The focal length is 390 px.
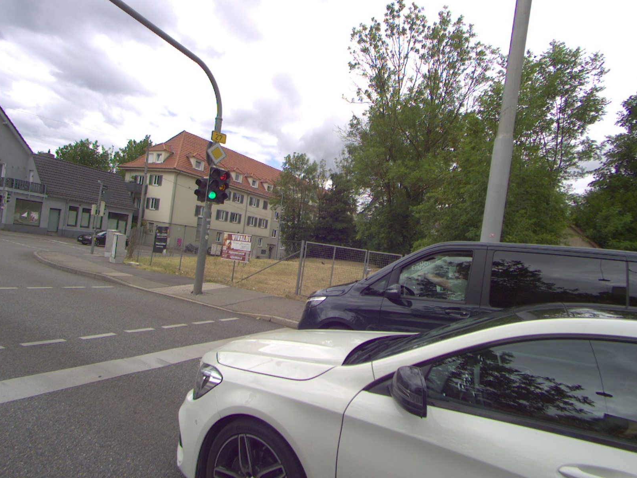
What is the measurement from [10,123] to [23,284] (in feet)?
116

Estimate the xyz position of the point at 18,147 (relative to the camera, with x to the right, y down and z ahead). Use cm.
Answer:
(-2808, -824, 3638)

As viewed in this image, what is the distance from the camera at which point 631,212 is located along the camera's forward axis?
19.8 meters

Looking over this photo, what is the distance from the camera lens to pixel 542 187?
10.7m

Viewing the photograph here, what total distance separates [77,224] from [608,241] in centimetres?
4196

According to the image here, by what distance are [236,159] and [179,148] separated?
487 inches

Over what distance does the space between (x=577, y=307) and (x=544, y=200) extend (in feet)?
33.8

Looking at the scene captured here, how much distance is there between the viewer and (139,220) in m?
43.1

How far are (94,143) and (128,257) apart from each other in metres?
36.5

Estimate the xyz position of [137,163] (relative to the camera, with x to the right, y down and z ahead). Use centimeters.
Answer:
(-2350, -942, 5079)

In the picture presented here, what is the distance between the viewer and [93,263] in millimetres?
14467

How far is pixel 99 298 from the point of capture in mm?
8300

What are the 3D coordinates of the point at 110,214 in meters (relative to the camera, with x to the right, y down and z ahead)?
(-23.64, -2.64, 44.09)

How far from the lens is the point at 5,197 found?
3265 centimetres

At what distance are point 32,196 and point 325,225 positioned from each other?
2783cm

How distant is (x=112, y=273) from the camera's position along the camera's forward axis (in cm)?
1199

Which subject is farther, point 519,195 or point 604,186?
point 604,186

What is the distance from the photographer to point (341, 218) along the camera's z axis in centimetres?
4418

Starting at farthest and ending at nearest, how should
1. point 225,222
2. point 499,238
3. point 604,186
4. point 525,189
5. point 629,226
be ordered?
1. point 225,222
2. point 604,186
3. point 629,226
4. point 525,189
5. point 499,238

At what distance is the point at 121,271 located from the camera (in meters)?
12.6

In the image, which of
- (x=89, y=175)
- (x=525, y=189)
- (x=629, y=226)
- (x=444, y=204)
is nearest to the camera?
(x=525, y=189)

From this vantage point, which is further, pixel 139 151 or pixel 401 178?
pixel 139 151
